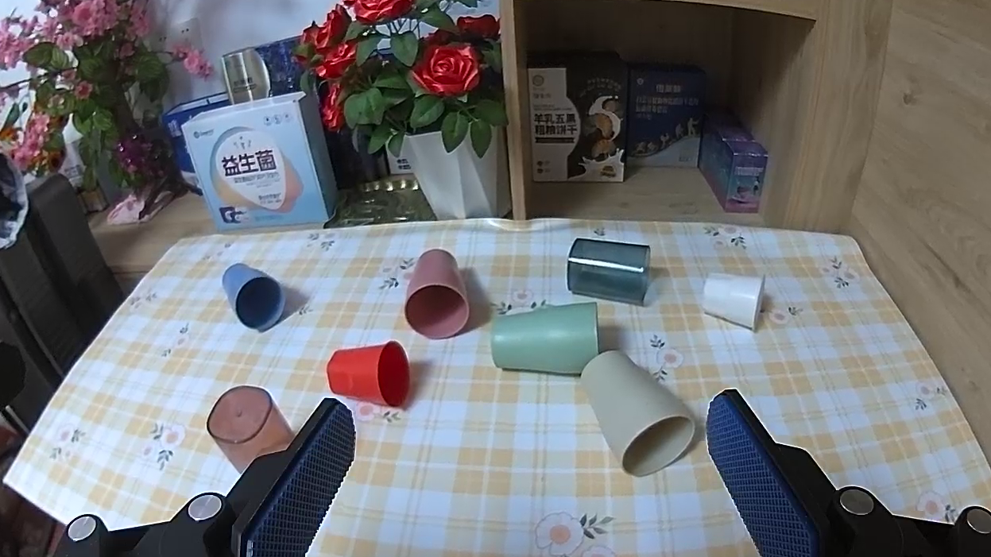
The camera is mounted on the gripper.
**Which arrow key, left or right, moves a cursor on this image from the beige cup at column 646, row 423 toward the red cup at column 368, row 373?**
left

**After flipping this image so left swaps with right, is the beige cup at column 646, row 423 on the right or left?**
left

